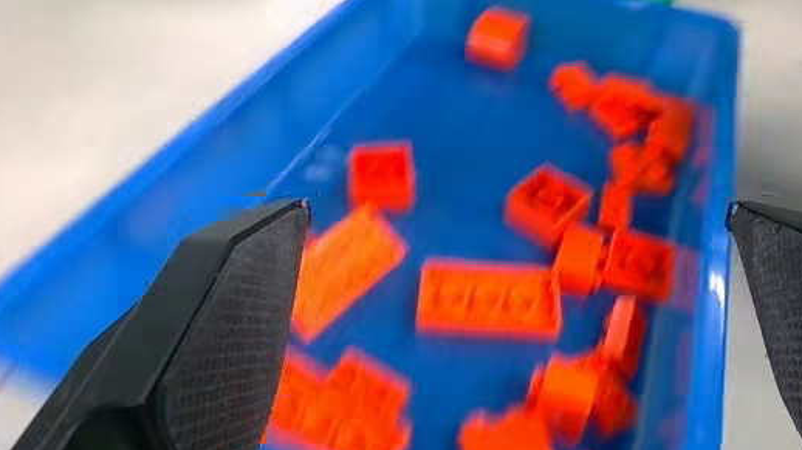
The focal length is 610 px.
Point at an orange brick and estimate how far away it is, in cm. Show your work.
Location: (469, 299)
Edges: (420, 294), (559, 305)
Apparent span = sqrt((559 - 420)^2 + (305 - 294)^2) = 139 px
True span ≈ 5.9 cm
Depth = focal length * true span / apparent span = 610 * 5.9 / 139 = 25.9 cm
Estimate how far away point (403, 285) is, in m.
0.275
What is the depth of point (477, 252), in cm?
29.3
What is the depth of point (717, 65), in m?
0.355
